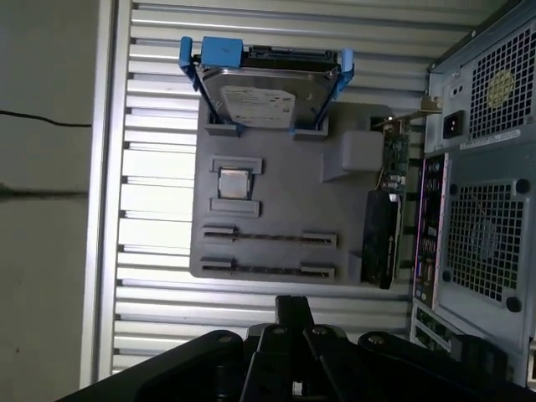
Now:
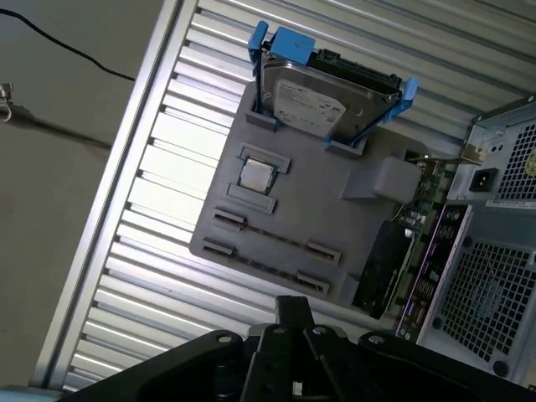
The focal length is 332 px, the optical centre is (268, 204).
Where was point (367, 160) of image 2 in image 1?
[335, 138]
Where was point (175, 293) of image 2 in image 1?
[191, 319]
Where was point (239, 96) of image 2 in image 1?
[196, 112]
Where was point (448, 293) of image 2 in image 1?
[449, 244]
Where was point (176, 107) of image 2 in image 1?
[139, 140]
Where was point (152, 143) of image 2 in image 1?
[126, 182]
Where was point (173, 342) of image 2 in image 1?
hidden
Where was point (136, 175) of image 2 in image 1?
[120, 216]
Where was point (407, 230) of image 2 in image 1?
[391, 195]
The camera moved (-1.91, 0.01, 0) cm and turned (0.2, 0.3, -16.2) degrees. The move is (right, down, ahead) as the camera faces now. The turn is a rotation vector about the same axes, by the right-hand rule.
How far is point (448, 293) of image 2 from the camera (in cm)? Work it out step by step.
In image 1: (449, 244)
Lens distortion: small
Without the rotation = (449, 244) rotated by (-0.2, -0.3, 16.2) degrees = (428, 294)
Disparity in x = 428 - 448 = -20 px
Pixels from centre = 428 - 268 = 160 px
Depth = (focal length * move right - pixels from centre * move ahead) / disparity = (332 * (-1.91) - 160 * 0) / (-20) = (-634.12 - 0) / (-20) = -634.12 / (-20) = 31.7 cm
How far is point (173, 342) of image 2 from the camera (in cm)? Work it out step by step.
In image 1: hidden, so can't triangulate
Depth by eye ≈ 37.9 cm
